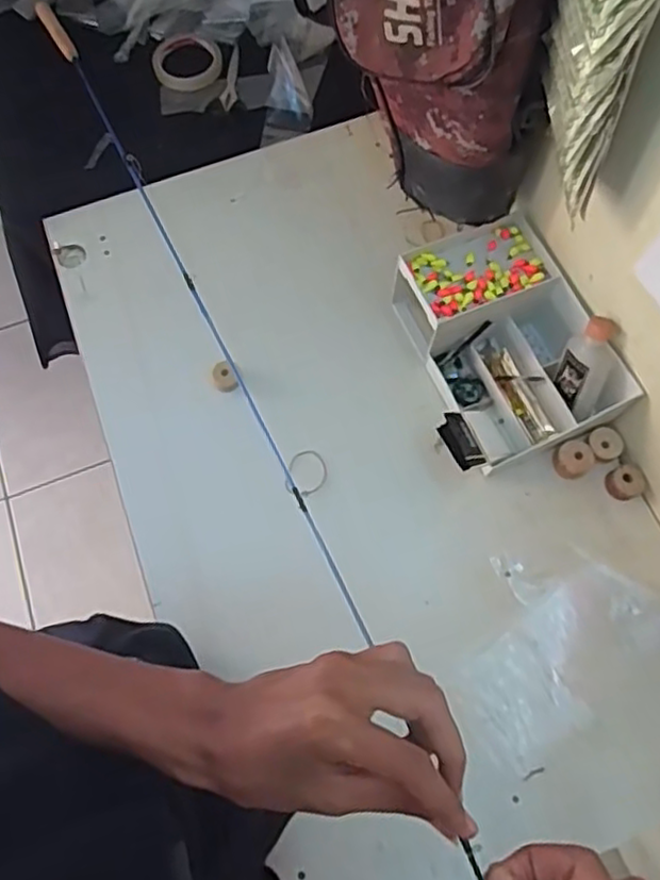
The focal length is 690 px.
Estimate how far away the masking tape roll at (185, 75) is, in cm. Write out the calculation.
Edge pixels: (151, 63), (223, 63)
Actual size ≈ 10.1 cm
Size in pixels = 223 - 151 = 72 px
Distance = focal length * actual size / size in pixels = 690 * 10.1 / 72 = 96.8 cm
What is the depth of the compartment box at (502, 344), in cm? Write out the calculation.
Edge pixels: (474, 229), (554, 448)
Actual size ≈ 24.7 cm
Size in pixels = sqrt((554 - 474)^2 + (448 - 229)^2) = 233 px
Distance = focal length * actual size / size in pixels = 690 * 24.7 / 233 = 73.1 cm
